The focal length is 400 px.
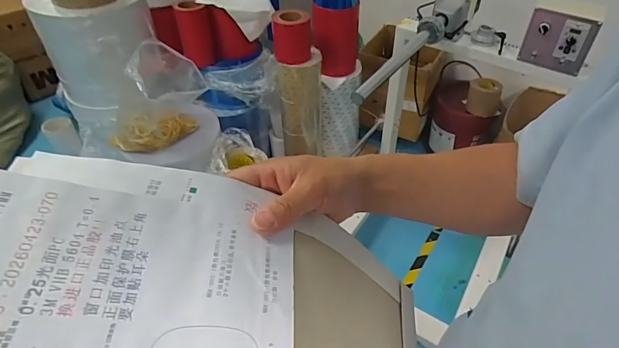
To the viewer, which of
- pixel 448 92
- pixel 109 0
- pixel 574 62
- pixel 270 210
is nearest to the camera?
pixel 270 210

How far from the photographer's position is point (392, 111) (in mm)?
1539

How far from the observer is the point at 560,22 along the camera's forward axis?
977mm

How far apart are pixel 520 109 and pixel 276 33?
1120 millimetres

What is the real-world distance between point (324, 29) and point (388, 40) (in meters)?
0.627

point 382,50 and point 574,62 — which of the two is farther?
point 382,50

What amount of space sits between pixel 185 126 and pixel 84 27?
0.373m

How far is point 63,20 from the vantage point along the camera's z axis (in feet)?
3.682

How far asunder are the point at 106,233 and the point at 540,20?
3.746ft

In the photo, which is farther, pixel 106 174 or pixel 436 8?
pixel 436 8

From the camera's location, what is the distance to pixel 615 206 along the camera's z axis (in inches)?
8.54

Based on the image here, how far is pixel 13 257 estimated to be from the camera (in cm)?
25.2

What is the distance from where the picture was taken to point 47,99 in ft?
7.619

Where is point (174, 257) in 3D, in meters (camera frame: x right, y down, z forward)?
(-0.090, 0.056, 0.282)

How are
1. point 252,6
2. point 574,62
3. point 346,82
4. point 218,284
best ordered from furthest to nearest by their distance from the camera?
point 346,82 → point 252,6 → point 574,62 → point 218,284

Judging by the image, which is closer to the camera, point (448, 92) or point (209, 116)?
point (209, 116)

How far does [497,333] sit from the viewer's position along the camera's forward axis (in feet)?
1.032

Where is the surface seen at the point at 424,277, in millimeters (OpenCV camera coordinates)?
(459, 408, 1548)

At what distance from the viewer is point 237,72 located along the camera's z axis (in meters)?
1.427

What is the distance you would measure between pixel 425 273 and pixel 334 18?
3.374 feet

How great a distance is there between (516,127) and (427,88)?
0.430m

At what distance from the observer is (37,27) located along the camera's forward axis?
3.847 feet

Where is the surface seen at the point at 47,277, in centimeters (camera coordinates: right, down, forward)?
(-15.2, 6.0, 25.2)
